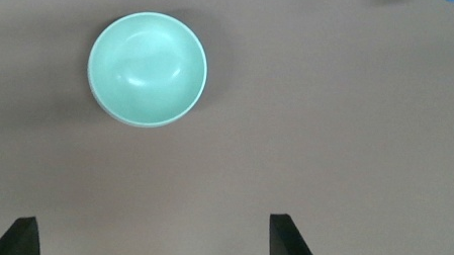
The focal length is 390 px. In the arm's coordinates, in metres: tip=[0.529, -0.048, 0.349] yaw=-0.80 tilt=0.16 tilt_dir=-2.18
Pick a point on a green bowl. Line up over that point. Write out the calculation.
Green bowl: at (148, 62)
Spot straight below the gripper: (160, 55)
Gap right in the picture: about -0.015 m
Gap up in the picture: about -0.009 m
Picture right, in the arm's axes = (cos(yaw), sin(yaw)) = (cos(-0.80), sin(-0.80)) = (0.697, -0.717)
Picture up, in the arm's axes = (-sin(yaw), cos(yaw)) = (0.717, 0.697)
Move = gap right * picture right + gap up * picture up = -0.015 * (0.697, -0.717) + (-0.009) * (0.717, 0.697) = (-0.017, 0.004) m
New position = tip + move = (0.529, -0.048) + (-0.017, 0.004) = (0.512, -0.044) m
Distance to move = sqrt((-0.017)^2 + 0.004^2) = 0.017 m
Lined up before the move (within 0.02 m)? 0.017 < 0.02, so yes
